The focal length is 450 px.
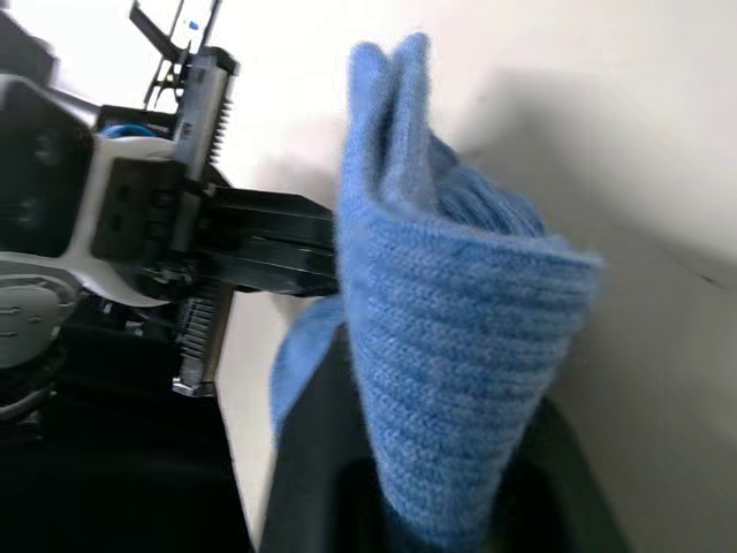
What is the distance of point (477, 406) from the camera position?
0.05m

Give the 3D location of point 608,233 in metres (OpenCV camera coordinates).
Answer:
(0.049, -0.009, 0.091)

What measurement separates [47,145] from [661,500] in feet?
0.51

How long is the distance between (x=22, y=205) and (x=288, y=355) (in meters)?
0.08

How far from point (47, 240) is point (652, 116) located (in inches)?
6.04

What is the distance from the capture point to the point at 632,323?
0.277ft

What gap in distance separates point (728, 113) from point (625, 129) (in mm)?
17

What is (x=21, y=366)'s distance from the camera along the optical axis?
259 mm

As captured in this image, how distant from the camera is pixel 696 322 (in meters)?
0.08

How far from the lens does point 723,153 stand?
0.255 ft

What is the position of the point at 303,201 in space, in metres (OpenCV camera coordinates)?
(-0.019, -0.023, 0.137)

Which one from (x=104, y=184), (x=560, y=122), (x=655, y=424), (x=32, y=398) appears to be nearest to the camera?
(x=655, y=424)

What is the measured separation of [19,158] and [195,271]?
0.06 m

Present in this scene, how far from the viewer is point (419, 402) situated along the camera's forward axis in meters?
0.05

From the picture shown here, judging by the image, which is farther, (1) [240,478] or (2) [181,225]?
(1) [240,478]

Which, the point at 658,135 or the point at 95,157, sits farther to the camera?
the point at 95,157

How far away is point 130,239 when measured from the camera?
141 millimetres

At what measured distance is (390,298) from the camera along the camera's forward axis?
0.06m

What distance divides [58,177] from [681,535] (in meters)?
0.16

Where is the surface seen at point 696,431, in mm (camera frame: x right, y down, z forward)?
(54, 26, 74)

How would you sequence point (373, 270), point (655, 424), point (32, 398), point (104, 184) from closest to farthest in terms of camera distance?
point (373, 270)
point (655, 424)
point (104, 184)
point (32, 398)

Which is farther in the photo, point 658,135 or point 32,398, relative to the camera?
point 32,398

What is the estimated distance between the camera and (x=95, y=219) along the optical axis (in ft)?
0.44
